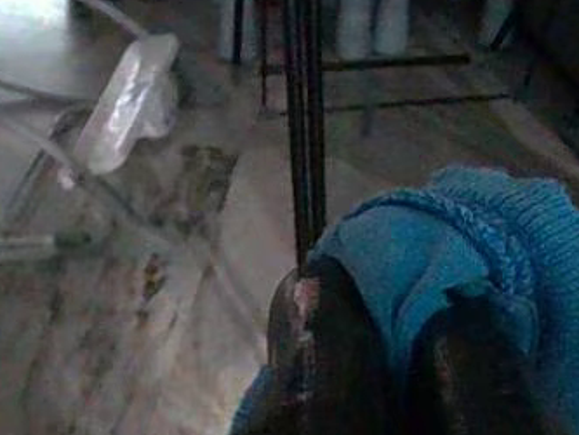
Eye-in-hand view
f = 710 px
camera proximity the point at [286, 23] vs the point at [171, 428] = point at [286, 23]
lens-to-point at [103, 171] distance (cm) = 92.9
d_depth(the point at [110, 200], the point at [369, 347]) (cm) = 87.4
